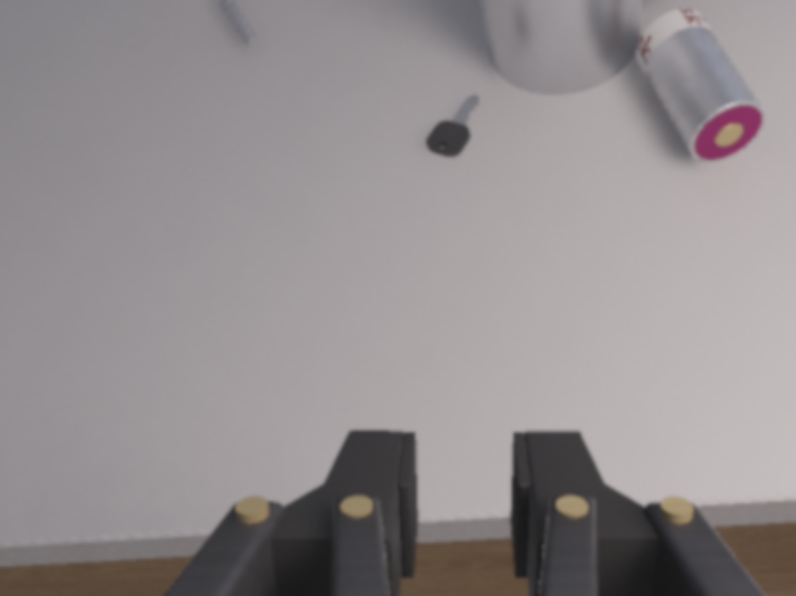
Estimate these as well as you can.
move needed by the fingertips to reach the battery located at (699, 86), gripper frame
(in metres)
0.096 right, then 0.036 up, then 0.230 forward
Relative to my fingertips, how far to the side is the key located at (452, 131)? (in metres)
0.006 left
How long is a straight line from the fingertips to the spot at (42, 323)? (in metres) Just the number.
0.301
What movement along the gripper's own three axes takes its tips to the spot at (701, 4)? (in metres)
0.116 right, then 0.062 up, then 0.316 forward
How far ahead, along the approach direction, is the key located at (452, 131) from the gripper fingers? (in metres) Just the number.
0.271
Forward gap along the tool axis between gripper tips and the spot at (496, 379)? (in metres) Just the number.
0.166
